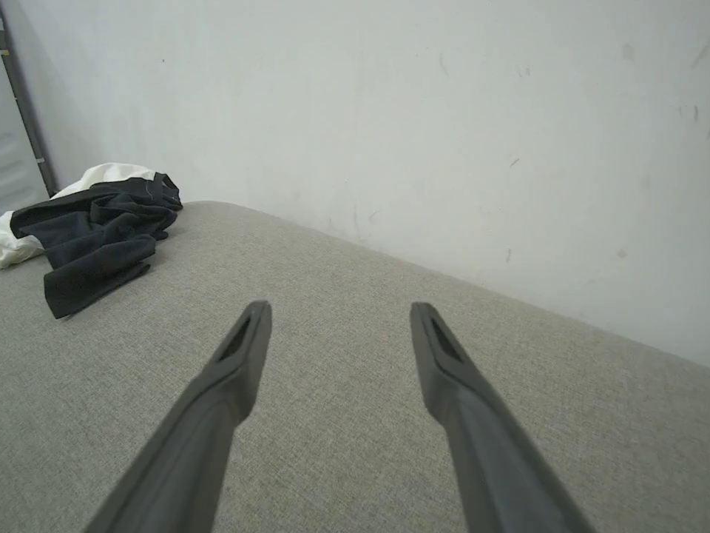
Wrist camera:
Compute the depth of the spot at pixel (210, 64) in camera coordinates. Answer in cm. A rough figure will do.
70 cm.
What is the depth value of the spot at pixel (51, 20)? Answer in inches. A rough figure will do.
38 in.
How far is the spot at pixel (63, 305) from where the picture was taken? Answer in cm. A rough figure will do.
32 cm.
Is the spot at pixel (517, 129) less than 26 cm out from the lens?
Nope.
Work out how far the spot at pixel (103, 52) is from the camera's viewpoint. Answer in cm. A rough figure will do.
89 cm.
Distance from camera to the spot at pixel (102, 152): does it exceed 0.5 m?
Yep.
